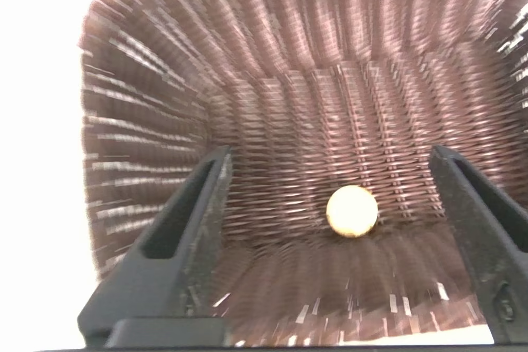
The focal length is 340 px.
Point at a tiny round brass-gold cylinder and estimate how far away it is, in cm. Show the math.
Position in the image: (352, 211)
Endpoints: (326, 211), (378, 211)
Size in pixels = 378 - 326 = 52 px
Physical size ≈ 3.9 cm
Depth = focal length × physical size / size in pixels = 340 × 3.9 / 52 = 25.5 cm
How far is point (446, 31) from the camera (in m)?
0.258
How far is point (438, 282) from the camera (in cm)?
18.7
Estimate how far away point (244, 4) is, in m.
0.223
